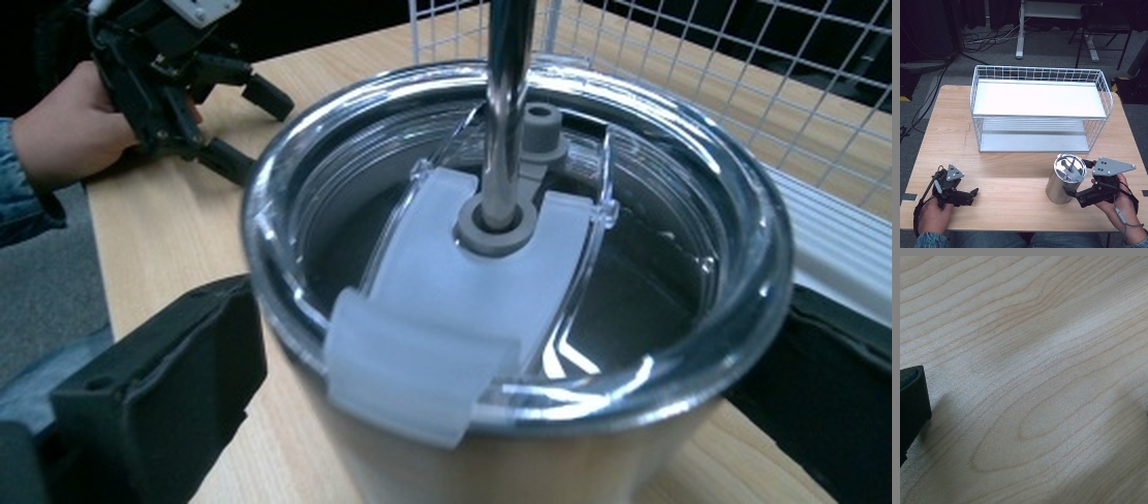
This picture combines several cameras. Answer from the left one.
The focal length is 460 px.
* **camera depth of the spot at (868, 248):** 0.266 metres.
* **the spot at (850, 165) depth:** 0.332 metres.
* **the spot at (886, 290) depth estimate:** 0.245 metres.
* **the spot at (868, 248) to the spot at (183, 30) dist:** 0.441 metres.
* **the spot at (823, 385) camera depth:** 0.065 metres.
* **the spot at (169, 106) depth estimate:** 0.303 metres.
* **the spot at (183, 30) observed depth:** 0.294 metres.
